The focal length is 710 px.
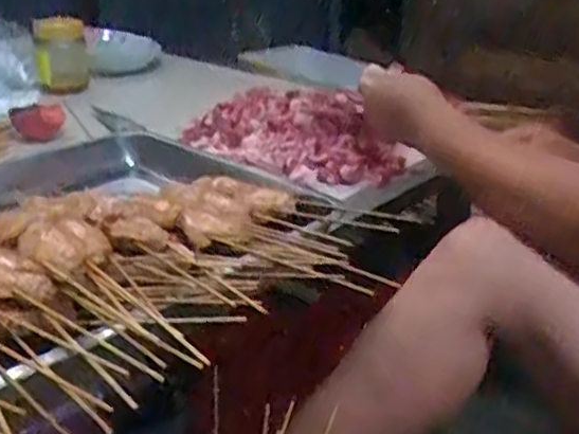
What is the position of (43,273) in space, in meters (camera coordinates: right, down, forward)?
(-0.159, 0.037, 0.455)

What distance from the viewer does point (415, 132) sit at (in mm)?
759

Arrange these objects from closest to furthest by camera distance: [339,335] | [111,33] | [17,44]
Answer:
[339,335] < [17,44] < [111,33]

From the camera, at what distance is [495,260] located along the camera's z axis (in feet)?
2.116

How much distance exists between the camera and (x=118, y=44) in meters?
1.181

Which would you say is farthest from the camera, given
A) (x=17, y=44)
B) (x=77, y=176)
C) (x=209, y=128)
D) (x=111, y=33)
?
(x=111, y=33)

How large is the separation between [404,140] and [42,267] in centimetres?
44.1

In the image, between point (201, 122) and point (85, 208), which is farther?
point (201, 122)

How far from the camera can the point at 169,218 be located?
0.574m

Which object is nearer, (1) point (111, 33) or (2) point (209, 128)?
(2) point (209, 128)

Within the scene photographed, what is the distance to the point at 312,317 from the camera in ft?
2.135

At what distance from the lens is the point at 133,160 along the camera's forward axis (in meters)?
0.786

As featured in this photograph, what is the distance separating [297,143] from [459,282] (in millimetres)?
252

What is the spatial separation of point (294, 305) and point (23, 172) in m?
0.323

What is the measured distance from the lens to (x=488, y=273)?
654mm

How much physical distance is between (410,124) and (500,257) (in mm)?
187

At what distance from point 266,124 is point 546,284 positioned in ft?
1.261

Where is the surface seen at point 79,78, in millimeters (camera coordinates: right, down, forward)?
(-303, -200, 1025)

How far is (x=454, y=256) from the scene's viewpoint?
0.652 metres

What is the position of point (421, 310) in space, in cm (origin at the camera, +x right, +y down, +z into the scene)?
(13.0, 9.2, 69.6)

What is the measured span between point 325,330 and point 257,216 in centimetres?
13.2

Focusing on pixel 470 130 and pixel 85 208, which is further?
pixel 470 130

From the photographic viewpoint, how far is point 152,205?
1.971 ft
